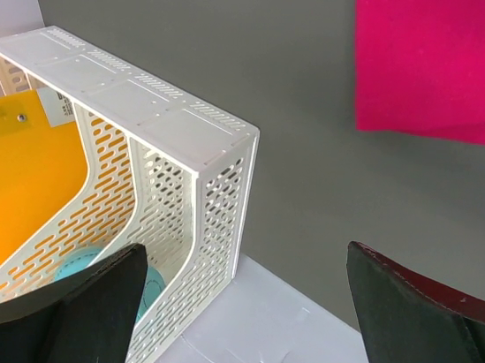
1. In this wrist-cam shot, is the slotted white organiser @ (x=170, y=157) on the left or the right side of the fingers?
Left
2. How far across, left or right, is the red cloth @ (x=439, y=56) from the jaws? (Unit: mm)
114 mm right
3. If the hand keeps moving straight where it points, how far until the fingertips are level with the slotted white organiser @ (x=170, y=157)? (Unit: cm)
13.3 cm
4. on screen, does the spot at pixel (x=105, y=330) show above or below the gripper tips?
Below
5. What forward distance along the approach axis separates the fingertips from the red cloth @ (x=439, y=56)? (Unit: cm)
11.8 cm
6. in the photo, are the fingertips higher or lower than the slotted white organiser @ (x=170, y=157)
Lower
